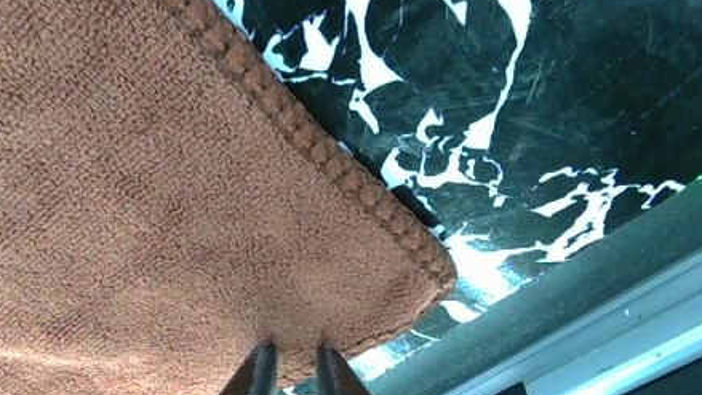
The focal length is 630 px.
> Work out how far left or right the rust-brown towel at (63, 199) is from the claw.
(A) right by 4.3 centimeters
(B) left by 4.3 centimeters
B
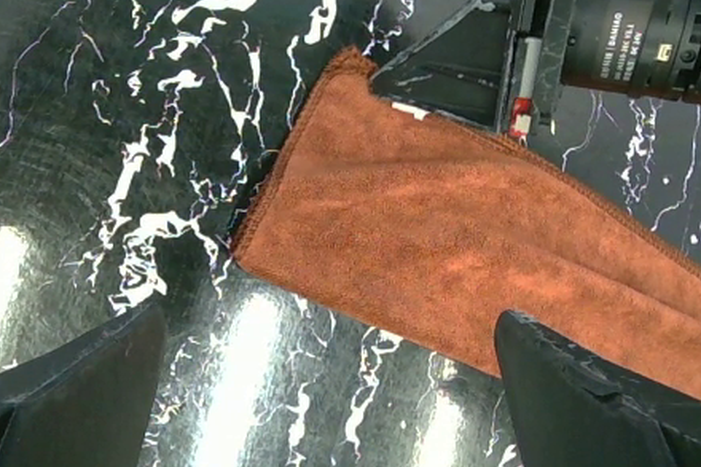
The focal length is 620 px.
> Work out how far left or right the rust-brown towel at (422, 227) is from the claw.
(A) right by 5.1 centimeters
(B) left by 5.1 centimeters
A
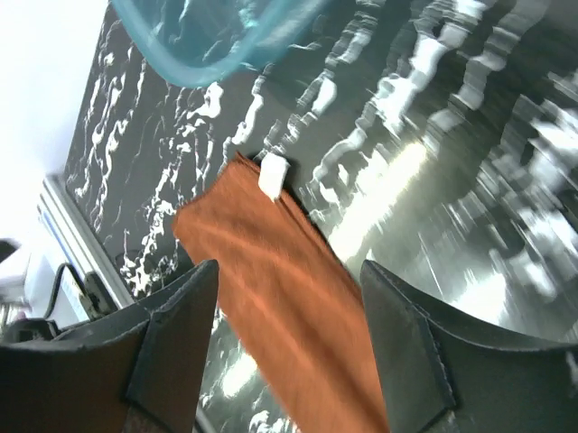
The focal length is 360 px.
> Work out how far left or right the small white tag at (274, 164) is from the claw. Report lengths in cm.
Left by 1.3 centimeters.
